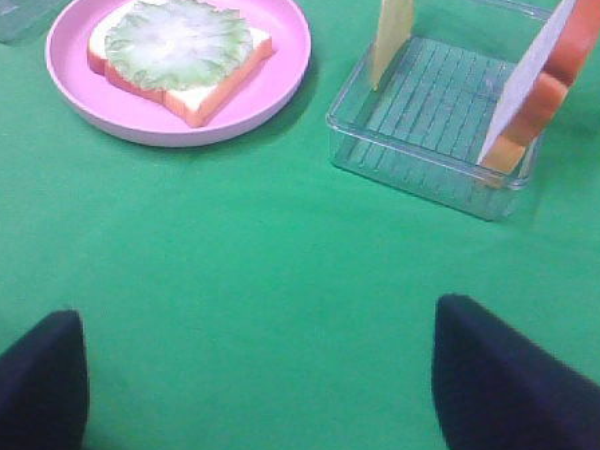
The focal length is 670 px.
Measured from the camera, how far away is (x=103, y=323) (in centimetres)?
38.8

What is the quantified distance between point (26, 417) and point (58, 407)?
0.012 m

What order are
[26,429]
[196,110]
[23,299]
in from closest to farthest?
[26,429], [23,299], [196,110]

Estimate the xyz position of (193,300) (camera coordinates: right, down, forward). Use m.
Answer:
(-0.064, 0.045, 0.401)

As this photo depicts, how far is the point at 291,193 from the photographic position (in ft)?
1.494

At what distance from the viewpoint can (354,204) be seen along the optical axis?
17.86 inches

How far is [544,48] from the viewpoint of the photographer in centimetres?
41.8

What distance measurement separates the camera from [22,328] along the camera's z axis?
15.15 inches

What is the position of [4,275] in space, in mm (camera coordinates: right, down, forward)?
(-181, 31, 404)

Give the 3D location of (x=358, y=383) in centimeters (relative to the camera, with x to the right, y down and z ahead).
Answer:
(3.1, 8.6, 37.7)

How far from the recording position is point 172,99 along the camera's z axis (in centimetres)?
48.3

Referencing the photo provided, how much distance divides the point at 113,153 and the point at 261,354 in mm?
187

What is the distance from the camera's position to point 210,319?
1.293 feet

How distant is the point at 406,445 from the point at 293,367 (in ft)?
0.228

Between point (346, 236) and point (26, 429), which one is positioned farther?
point (346, 236)

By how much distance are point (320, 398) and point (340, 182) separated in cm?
15.5

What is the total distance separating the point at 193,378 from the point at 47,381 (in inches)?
11.13

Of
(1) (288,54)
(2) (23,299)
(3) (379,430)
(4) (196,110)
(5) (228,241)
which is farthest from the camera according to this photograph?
(1) (288,54)

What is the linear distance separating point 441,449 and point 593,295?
0.141m

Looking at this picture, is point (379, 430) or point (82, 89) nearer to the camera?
point (379, 430)

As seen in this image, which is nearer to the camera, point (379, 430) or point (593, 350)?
point (379, 430)

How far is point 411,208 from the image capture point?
45.5 cm

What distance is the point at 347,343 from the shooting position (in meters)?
0.391
